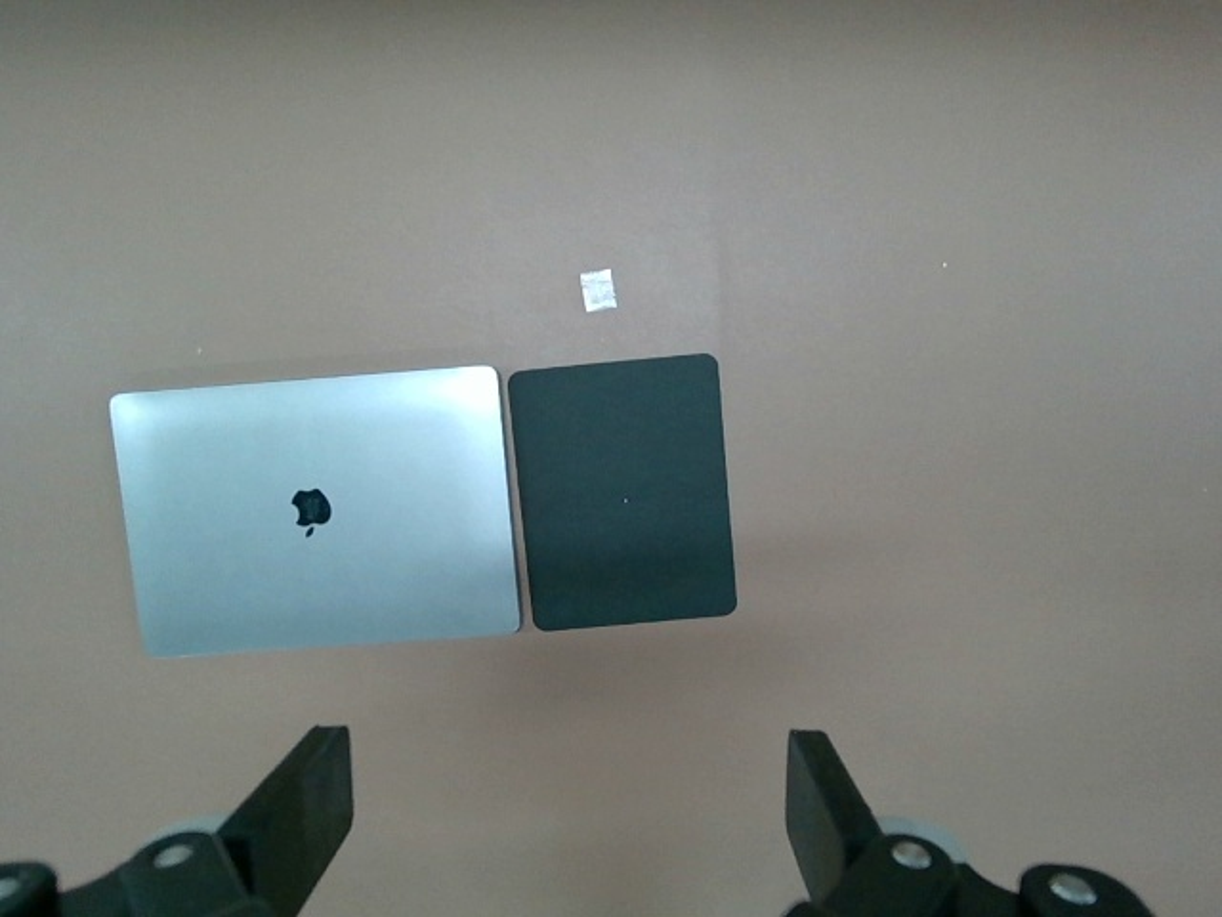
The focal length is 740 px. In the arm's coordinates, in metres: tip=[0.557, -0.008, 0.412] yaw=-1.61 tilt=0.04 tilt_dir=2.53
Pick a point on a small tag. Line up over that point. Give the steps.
Small tag: pixel (596, 281)
Spot straight below the gripper: (616, 481)
Error right in the picture ~ -0.013 m
Error up in the picture ~ 0.153 m
Picture right, in the arm's axes = (cos(yaw), sin(yaw)) = (cos(-1.61), sin(-1.61)) = (-0.039, -0.999)
Picture up, in the arm's axes = (-sin(yaw), cos(yaw)) = (0.999, -0.039)
Move = error right * picture right + error up * picture up = -0.013 * (-0.039, -0.999) + 0.153 * (0.999, -0.039) = (0.153, 0.007) m
New position = tip + move = (0.557, -0.008) + (0.153, 0.007) = (0.710, -0.001) m
Distance to move = sqrt(0.153**2 + 0.007**2) = 0.153 m
Lined up before the move (within 0.02 m)? 0.153 >= 0.02, so no
